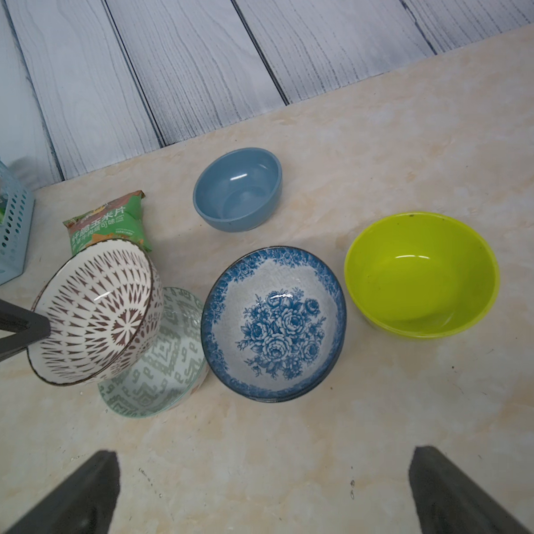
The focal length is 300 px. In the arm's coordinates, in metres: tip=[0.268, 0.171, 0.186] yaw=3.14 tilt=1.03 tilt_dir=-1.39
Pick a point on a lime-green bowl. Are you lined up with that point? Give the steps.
Lime-green bowl: pixel (419, 264)
Where the gripper would land if lowered straight down: (326, 463)
Gap right in the picture ≈ 0.105 m
Gap up in the picture ≈ 0.152 m
Picture right, in the arm's axes = (cos(yaw), sin(yaw)) = (cos(3.14), sin(3.14)) = (-1.000, 0.002)
Picture up, in the arm's axes = (-sin(yaw), cos(yaw)) = (-0.002, -1.000)
Move = gap right * picture right + gap up * picture up = 0.105 * (-1.000, 0.002) + 0.152 * (-0.002, -1.000) = (-0.105, -0.152) m
New position = tip + move = (0.268, 0.171) + (-0.105, -0.152) = (0.163, 0.019) m
Length of the move = sqrt((-0.105)^2 + (-0.152)^2) = 0.185 m
Lined up (within 0.02 m)? 0.185 >= 0.02, so no
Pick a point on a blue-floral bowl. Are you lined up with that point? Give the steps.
Blue-floral bowl: pixel (274, 317)
Where the gripper would land if lowered straight down: (326, 463)
Gap right in the picture ≈ -0.032 m
Gap up in the picture ≈ 0.107 m
Picture right, in the arm's axes = (cos(yaw), sin(yaw)) = (cos(3.14), sin(3.14)) = (-1.000, 0.002)
Picture up, in the arm's axes = (-sin(yaw), cos(yaw)) = (-0.002, -1.000)
Move = gap right * picture right + gap up * picture up = -0.032 * (-1.000, 0.002) + 0.107 * (-0.002, -1.000) = (0.032, -0.107) m
New position = tip + move = (0.268, 0.171) + (0.032, -0.107) = (0.300, 0.064) m
Length of the move = sqrt(0.032^2 + (-0.107)^2) = 0.112 m
Lined up (within 0.02 m)? 0.112 >= 0.02, so no
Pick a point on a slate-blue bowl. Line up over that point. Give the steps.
Slate-blue bowl: pixel (238, 186)
Where the gripper would land if lowered straight down: (326, 463)
Gap right in the picture ≈ -0.082 m
Gap up in the picture ≈ 0.302 m
Picture right, in the arm's axes = (cos(yaw), sin(yaw)) = (cos(3.14), sin(3.14)) = (-1.000, 0.002)
Picture up, in the arm's axes = (-sin(yaw), cos(yaw)) = (-0.002, -1.000)
Move = gap right * picture right + gap up * picture up = -0.082 * (-1.000, 0.002) + 0.302 * (-0.002, -1.000) = (0.081, -0.302) m
New position = tip + move = (0.268, 0.171) + (0.081, -0.302) = (0.349, -0.131) m
Length of the move = sqrt(0.081^2 + (-0.302)^2) = 0.313 m
Lined up before moving (within 0.02 m)? 0.313 >= 0.02, so no
